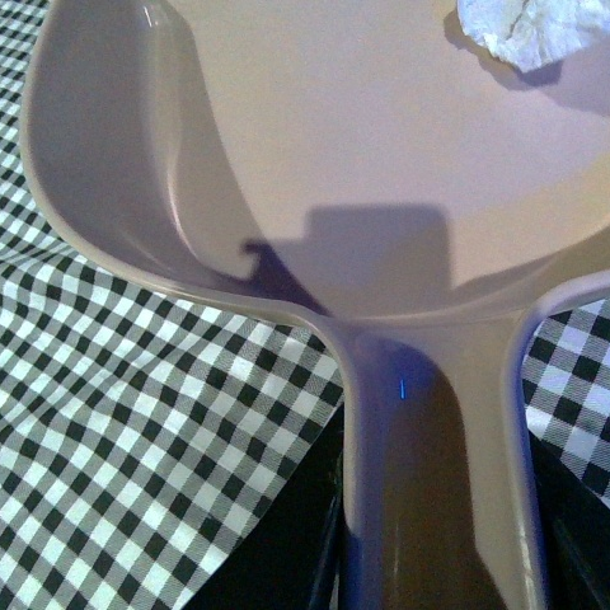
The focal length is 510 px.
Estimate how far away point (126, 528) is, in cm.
24.5
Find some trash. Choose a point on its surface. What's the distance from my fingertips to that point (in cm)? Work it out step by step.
Where the fingertips would meet: at (422, 419), depth ~ 10.2 cm
Trash: at (539, 26), depth ~ 15.6 cm
Ahead = object depth - fingertip depth = 15.6 - 10.2 = 5.4 cm
Right of the fingertips ~ 4.1 cm
Down from the fingertips ~ -11.0 cm
Straight-line distance = sqrt(ahead**2 + right**2 + down**2) = sqrt(5.4**2 + 4.1**2 + (-11.0)**2) = 12.9 cm
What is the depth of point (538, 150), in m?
0.158
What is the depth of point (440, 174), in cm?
16.2
